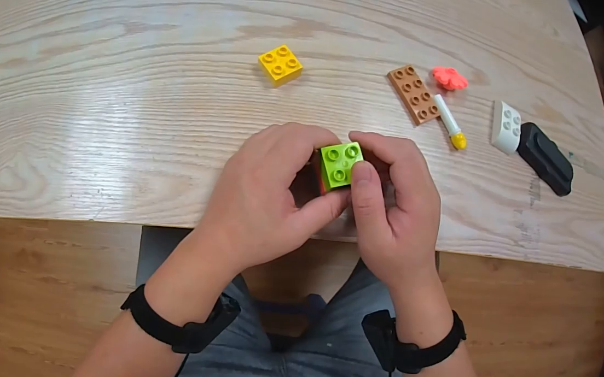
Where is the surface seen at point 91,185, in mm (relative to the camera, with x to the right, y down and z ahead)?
(-206, -11, 289)

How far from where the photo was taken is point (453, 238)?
33.4cm

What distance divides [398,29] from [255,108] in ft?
0.666

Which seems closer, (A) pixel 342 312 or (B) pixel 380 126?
(B) pixel 380 126

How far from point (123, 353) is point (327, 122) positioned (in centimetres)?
28.4

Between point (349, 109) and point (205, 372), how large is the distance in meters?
0.370

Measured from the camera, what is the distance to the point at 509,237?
1.125 feet

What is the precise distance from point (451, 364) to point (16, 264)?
1312 mm

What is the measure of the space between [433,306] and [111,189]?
1.061ft

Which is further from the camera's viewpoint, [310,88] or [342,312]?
[342,312]

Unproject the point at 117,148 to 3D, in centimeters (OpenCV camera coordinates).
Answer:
(-18.0, -4.7, 30.1)

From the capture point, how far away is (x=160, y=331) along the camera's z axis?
24.7 cm

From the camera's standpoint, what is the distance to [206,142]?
0.313 meters

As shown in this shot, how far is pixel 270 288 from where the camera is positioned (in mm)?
1077

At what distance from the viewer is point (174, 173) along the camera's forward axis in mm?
303

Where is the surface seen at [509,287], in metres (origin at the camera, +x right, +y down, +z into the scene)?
(0.849, 0.336, 1.128)

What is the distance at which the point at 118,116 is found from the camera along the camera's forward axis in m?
0.305

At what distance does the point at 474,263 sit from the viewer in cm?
112.1

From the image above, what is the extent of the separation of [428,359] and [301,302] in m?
0.808

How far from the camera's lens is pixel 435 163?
342 millimetres
